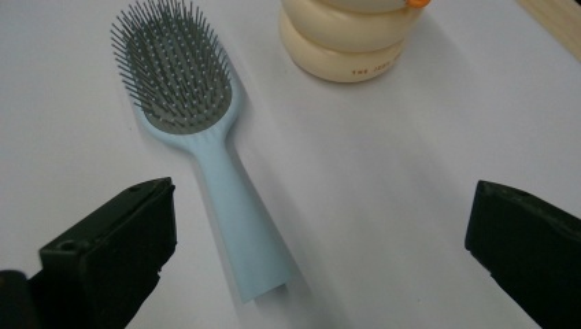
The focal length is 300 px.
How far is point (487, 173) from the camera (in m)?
0.215
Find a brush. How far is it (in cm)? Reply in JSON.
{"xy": [180, 78], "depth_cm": 19.9}
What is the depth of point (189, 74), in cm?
20.1
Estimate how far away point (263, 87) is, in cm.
23.5
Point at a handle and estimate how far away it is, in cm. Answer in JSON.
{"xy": [255, 248], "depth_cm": 16.4}
